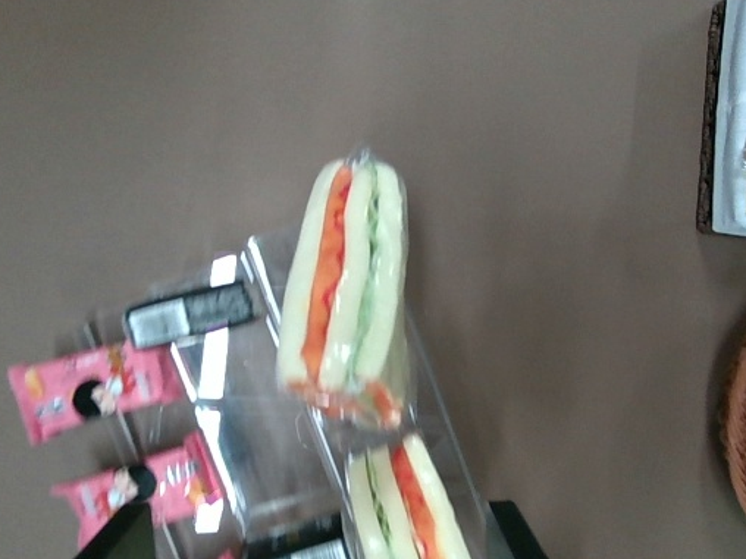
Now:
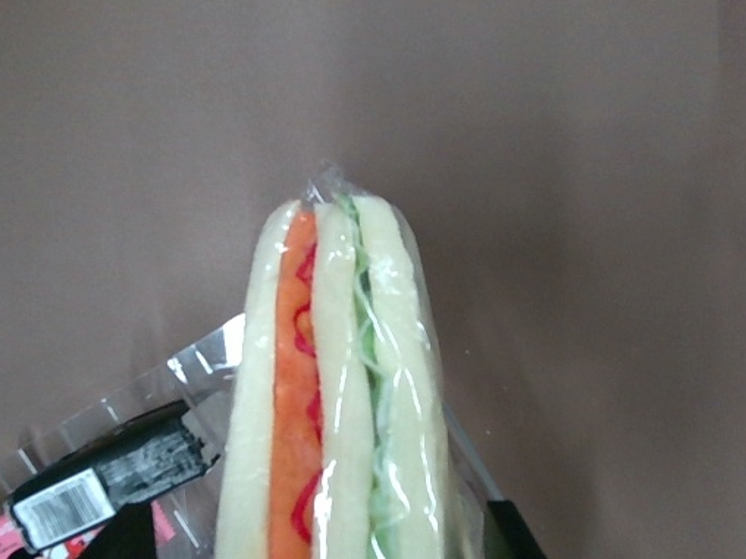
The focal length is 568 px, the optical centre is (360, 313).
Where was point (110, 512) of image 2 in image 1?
[187, 331]
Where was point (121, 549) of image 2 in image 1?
on the gripper
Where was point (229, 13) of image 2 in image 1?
[303, 43]
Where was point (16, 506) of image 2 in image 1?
[129, 318]
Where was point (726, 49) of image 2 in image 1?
[638, 134]
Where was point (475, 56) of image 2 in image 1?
[467, 105]
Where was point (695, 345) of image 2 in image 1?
[588, 336]
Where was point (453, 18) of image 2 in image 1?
[456, 77]
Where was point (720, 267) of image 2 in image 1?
[613, 284]
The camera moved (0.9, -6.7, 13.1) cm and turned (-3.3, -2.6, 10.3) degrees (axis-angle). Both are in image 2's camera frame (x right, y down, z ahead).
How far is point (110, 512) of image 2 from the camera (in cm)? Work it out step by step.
Match in image 1: (187, 331)
Lens distortion: small
With the camera's turn undone = (187, 331) rotated by (3.3, 2.6, -10.3) degrees = (218, 326)
Disparity in y = 326 - 512 = -186 px
Pixels from centre = 326 - 313 = 13 px
Depth = (focal length * move down - pixels from centre * move ahead) / disparity = (568 * (-6.7) - 13 * 13.1) / (-186) = (-3805.6 - 170.3) / (-186) = -3975.9 / (-186) = 21.4 cm
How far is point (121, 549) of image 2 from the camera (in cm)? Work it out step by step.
Match in image 1: it moves with the camera, so can't triangulate
Depth: about 11.9 cm
